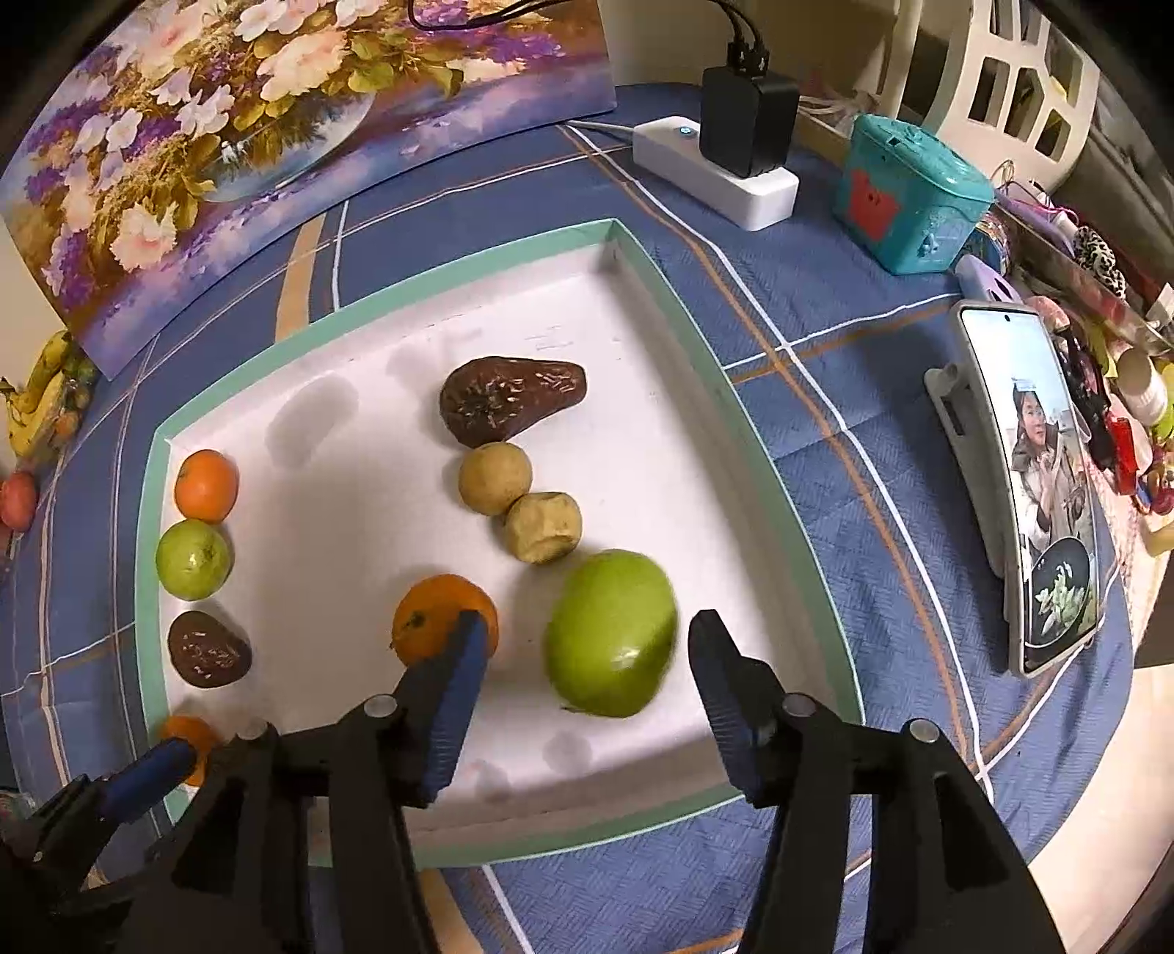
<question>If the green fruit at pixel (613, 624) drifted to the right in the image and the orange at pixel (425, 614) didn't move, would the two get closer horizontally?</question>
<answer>No.</answer>
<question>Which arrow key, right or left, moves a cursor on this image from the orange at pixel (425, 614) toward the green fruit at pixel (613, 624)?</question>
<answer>Right.</answer>
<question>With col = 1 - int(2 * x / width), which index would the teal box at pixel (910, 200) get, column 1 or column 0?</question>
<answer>Column 0.</answer>
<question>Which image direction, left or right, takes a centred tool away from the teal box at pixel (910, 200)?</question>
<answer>Left.</answer>
